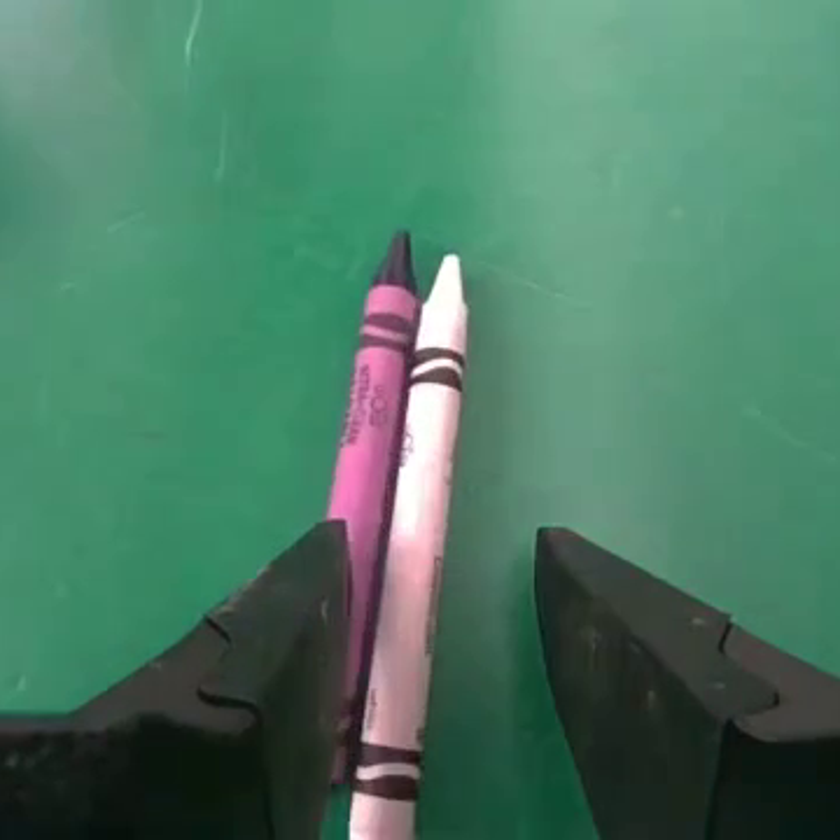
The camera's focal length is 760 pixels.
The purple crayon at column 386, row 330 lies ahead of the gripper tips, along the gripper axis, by 24 mm.
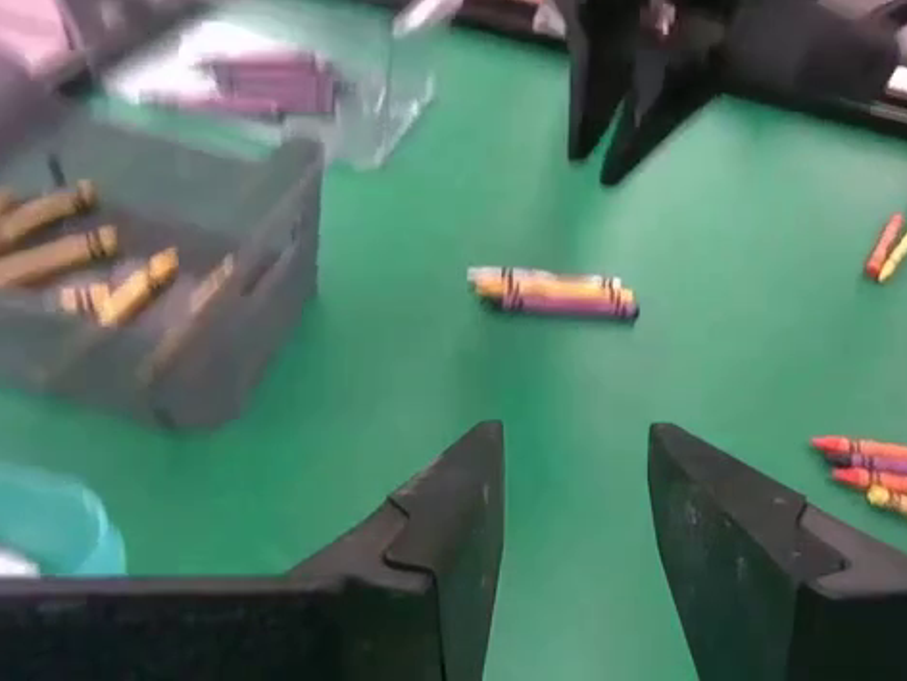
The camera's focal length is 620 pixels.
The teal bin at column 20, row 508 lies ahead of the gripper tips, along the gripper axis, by 69 mm.
